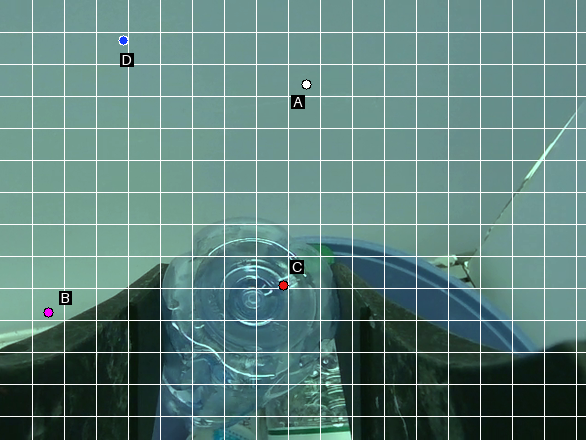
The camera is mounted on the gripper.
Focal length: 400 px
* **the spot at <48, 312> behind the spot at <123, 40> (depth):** 21.2 cm
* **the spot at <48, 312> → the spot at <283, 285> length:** 44.7 cm
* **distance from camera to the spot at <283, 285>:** 13.2 cm
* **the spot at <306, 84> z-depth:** 30.9 cm
